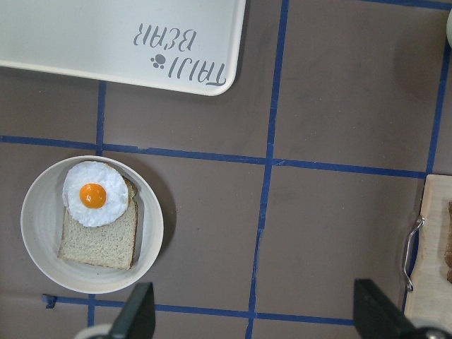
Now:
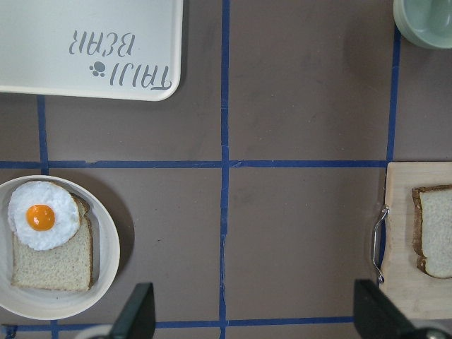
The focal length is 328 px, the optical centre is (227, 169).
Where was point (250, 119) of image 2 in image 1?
[297, 120]
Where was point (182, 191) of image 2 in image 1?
[225, 183]
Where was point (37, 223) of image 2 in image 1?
[89, 201]
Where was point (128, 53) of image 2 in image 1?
[188, 48]
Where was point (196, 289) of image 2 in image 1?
[229, 279]
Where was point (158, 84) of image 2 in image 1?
[213, 80]
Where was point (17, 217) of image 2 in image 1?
[71, 194]
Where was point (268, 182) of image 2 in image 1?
[309, 183]
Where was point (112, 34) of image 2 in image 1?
[175, 29]
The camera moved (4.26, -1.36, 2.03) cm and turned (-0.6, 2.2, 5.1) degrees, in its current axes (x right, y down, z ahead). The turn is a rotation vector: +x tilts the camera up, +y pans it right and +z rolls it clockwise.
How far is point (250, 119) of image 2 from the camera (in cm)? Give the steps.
Match in image 1: (297, 120)
Lens distortion: small
Without the rotation = (297, 120) rotated by (0.6, -2.2, -5.1) degrees = (279, 111)
Disparity in x = 279 - 250 = 29 px
Pixels from centre = 279 - 227 = 52 px
Depth = (focal length * move right - pixels from centre * move ahead) / disparity = (328 * 4.26 - 52 * 2.03) / 29 = (1397.28 - 105.56) / 29 = 1291.72 / 29 = 44.5 cm
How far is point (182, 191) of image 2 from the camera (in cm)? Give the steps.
Match in image 1: (225, 183)
Lens distortion: small
Without the rotation = (225, 183) rotated by (0.6, -2.2, -5.1) degrees = (214, 180)
Disparity in x = 214 - 182 = 32 px
Pixels from centre = 214 - 227 = -13 px
Depth = (focal length * move right - pixels from centre * move ahead) / disparity = (328 * 4.26 - (-13) * 2.03) / 32 = (1397.28 - (-26.39)) / 32 = 1423.67 / 32 = 44.5 cm
